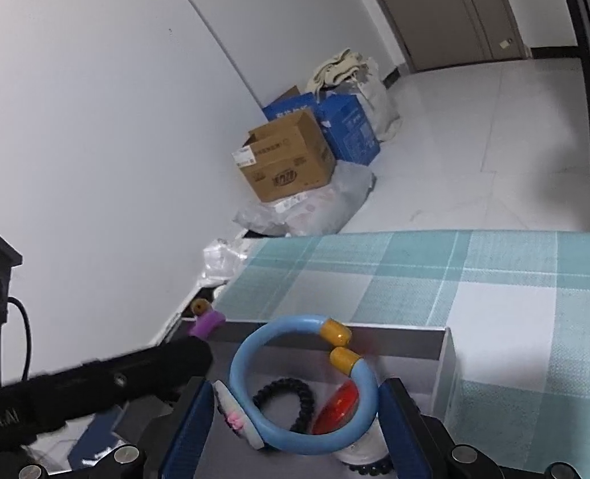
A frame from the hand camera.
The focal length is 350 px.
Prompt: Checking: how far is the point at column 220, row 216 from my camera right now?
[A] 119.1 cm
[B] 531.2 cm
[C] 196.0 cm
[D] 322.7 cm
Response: A

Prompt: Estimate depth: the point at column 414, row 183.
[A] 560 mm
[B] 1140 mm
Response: B

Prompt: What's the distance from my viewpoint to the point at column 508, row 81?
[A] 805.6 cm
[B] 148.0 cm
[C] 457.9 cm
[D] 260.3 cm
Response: B

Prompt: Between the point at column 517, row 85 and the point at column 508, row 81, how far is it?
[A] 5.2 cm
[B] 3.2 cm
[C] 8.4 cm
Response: C

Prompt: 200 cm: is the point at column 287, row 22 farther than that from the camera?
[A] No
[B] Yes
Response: A

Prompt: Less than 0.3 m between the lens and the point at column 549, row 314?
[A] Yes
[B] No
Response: A

